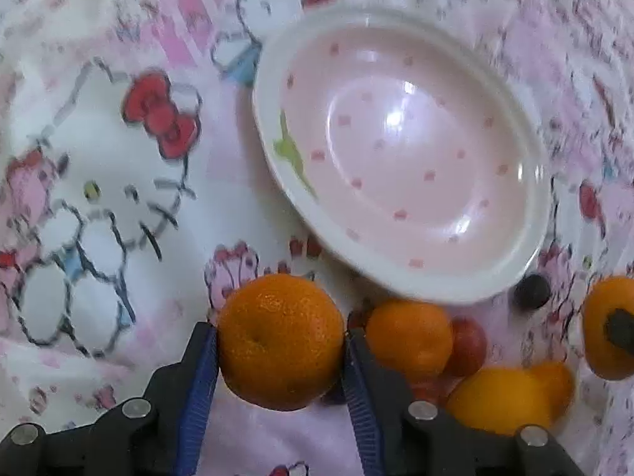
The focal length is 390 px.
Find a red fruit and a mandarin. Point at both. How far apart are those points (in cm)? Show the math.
Red fruit: at (468, 345), depth ≈ 17.5 cm
Mandarin: at (281, 338), depth ≈ 10.8 cm
Offset across the image ≈ 9.9 cm
Depth offset = 17.5 - 10.8 = 6.7 cm
Distance = √(offset across the image² + depth offset²) = √(9.9² + 6.7²) = 12.0 cm
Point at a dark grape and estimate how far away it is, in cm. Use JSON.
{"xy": [530, 290], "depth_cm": 20.1}
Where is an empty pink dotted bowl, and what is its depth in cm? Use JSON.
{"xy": [401, 163], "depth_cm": 22.0}
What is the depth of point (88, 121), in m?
0.160
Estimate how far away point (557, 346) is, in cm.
20.4
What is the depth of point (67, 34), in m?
0.173
